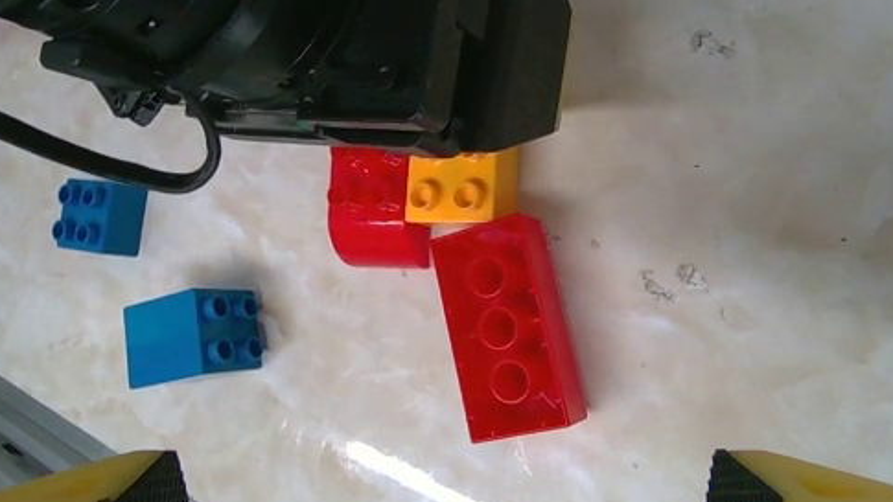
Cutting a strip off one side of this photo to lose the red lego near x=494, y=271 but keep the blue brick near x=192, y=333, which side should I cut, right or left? Right
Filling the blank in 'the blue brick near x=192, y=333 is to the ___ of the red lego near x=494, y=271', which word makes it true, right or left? Left
